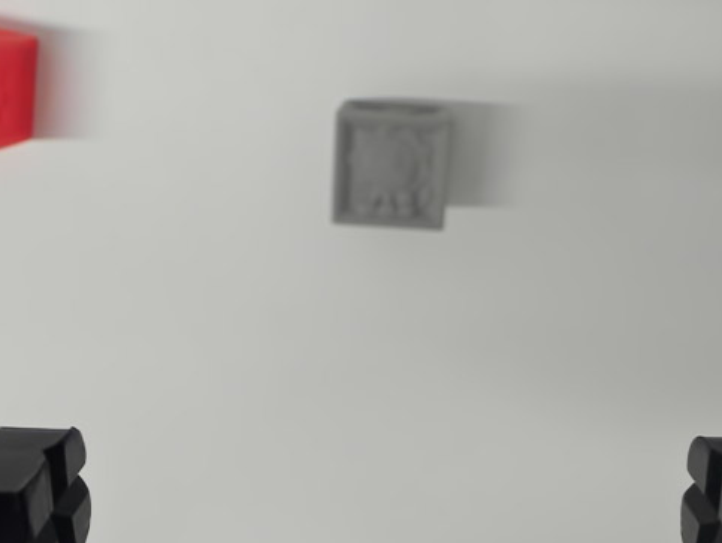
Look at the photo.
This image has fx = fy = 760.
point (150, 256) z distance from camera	0.42 meters.
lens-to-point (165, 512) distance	0.47 meters.
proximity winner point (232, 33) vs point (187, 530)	Point (232, 33).
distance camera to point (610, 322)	0.42 meters.
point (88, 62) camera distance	0.39 meters.
